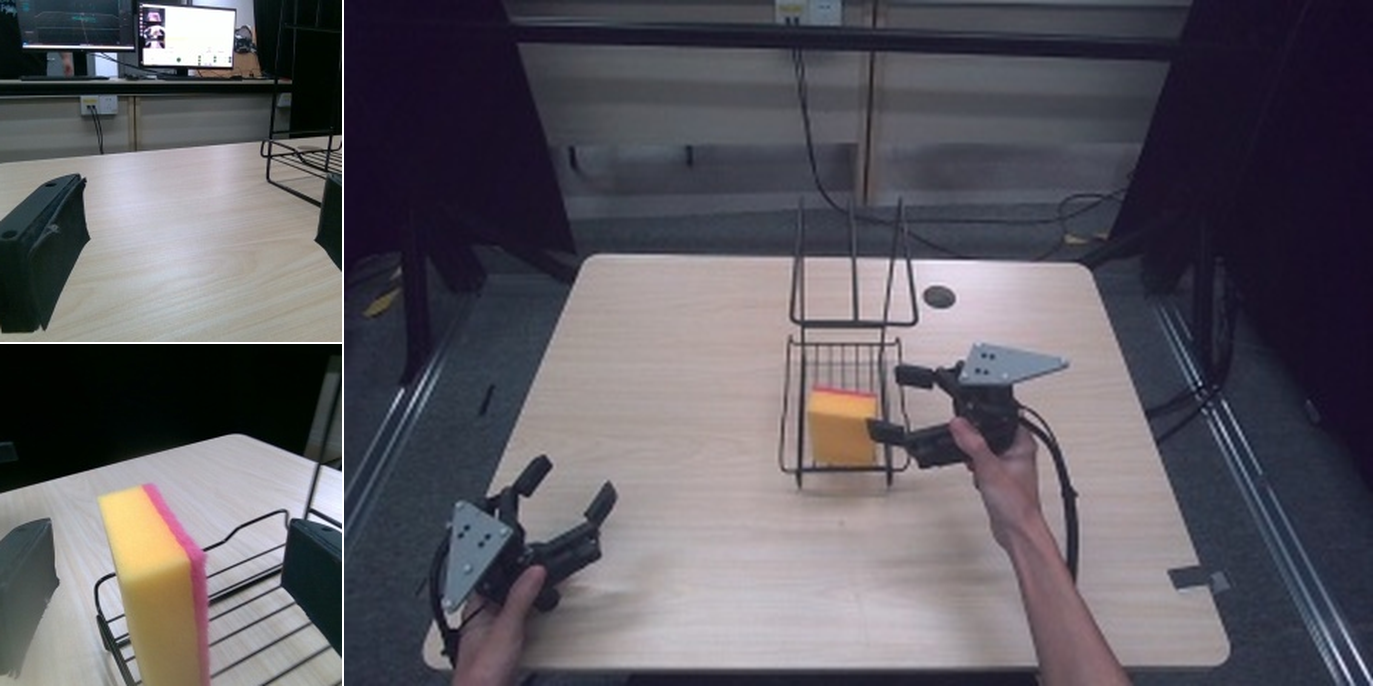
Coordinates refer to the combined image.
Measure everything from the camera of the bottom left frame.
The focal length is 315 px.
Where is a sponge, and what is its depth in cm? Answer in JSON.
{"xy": [153, 590], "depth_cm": 10.9}
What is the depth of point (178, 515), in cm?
39.9
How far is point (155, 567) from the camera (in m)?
0.108
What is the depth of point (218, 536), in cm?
35.1
